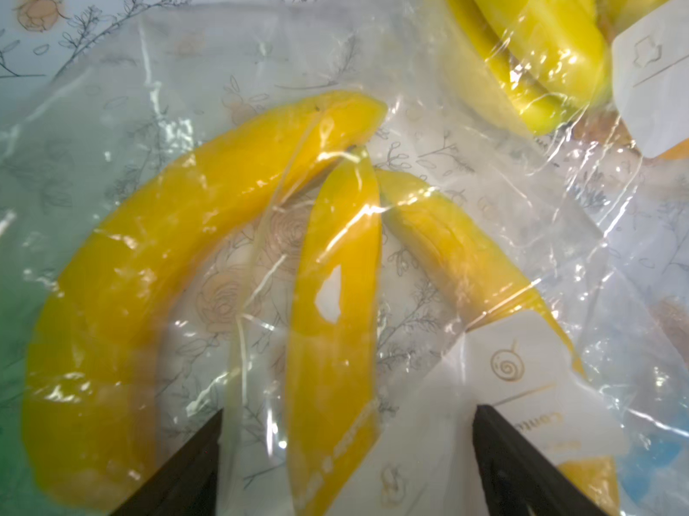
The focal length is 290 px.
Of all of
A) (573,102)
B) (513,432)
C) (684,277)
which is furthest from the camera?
(684,277)

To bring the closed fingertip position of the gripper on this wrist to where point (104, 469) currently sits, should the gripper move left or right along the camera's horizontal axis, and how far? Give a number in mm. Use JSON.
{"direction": "left", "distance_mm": 79}

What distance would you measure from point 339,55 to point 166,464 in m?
0.186

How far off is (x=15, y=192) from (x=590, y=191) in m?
0.292

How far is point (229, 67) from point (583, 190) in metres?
0.212

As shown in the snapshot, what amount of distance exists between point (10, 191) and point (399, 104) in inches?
7.28

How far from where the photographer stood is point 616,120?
12.5 centimetres

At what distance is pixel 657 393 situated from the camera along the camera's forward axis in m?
0.150

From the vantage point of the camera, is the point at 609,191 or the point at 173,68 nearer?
the point at 173,68

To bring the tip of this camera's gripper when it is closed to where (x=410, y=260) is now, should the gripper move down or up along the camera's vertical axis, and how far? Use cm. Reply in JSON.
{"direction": "up", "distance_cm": 4.9}

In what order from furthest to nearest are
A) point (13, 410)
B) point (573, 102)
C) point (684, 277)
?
point (684, 277)
point (573, 102)
point (13, 410)

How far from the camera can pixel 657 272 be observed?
167 mm

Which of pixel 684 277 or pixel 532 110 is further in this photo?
pixel 684 277

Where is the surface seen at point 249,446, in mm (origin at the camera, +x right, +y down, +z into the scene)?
(-38, 71, 119)

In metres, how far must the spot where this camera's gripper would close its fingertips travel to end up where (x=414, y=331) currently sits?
0.055

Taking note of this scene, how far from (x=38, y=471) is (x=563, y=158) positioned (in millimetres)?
269

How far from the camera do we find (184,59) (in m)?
0.151

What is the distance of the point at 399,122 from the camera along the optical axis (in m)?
0.162

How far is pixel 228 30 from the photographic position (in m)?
0.158

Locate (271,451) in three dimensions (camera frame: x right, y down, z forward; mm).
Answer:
(-30, 74, 119)

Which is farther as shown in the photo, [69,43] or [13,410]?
[69,43]

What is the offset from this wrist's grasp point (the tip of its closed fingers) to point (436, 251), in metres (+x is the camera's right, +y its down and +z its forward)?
(0.037, -0.052, 0.028)

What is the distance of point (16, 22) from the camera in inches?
5.57

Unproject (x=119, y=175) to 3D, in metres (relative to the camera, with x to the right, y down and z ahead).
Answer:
(-0.102, -0.035, 0.134)

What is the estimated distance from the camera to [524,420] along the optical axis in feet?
0.300

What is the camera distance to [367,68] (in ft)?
0.546

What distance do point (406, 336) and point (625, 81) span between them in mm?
137
